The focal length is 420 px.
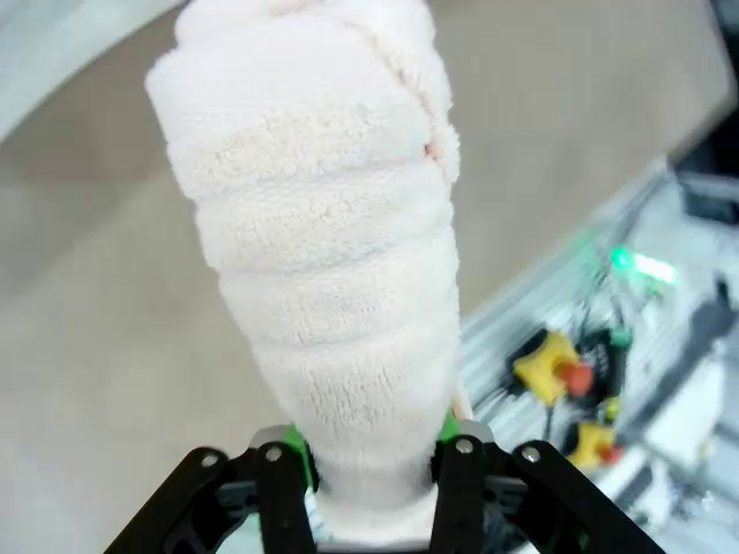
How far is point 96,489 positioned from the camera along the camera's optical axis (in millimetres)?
265

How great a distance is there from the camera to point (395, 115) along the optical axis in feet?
0.276

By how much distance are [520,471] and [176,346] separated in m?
0.241

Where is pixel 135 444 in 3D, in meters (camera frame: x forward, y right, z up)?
(0.271, -0.178, -0.124)

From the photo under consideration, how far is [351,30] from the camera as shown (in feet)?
0.264

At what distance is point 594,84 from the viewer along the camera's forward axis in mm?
328

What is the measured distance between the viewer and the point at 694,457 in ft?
2.788

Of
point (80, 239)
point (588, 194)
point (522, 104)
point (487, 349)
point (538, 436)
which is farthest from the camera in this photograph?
point (538, 436)

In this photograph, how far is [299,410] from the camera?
106 mm

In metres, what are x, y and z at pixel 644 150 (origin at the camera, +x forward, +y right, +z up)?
(0.371, 0.301, 0.145)

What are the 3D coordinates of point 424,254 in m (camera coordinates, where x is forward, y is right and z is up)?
(0.097, 0.013, 0.007)

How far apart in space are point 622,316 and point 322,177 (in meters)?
0.681

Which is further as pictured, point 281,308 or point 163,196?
point 163,196

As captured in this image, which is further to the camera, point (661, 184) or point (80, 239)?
point (661, 184)

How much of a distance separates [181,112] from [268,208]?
31 millimetres

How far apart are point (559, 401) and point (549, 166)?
1.400 feet

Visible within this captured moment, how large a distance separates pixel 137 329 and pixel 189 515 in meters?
0.204

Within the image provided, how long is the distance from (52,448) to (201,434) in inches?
5.18

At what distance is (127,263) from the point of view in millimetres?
243

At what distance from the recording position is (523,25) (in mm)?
290

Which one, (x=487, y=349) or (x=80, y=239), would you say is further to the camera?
(x=487, y=349)

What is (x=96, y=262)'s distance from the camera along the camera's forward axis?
0.235m

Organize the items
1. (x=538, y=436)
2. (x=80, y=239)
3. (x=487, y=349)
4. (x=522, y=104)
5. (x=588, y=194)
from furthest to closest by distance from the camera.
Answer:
(x=538, y=436)
(x=487, y=349)
(x=588, y=194)
(x=522, y=104)
(x=80, y=239)
